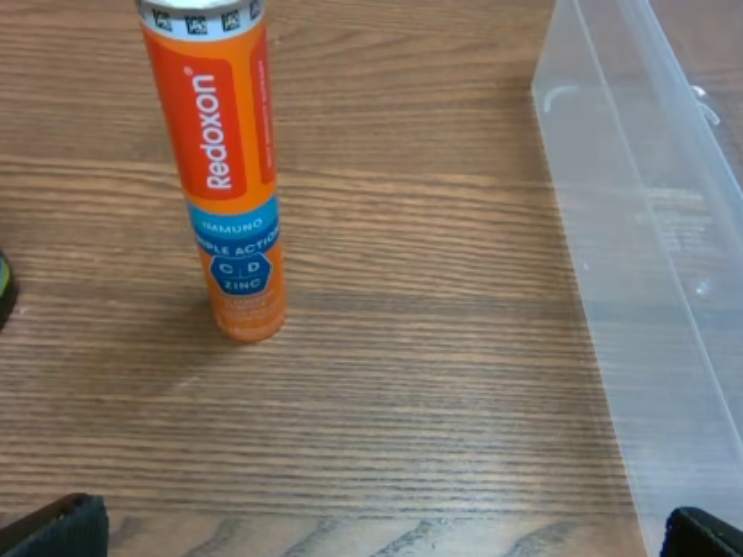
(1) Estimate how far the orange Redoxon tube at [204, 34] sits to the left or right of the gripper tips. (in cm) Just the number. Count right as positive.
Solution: -3.6
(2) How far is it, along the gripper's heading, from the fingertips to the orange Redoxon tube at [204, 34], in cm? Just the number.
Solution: 6.3
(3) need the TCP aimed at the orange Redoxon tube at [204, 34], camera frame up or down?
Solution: up
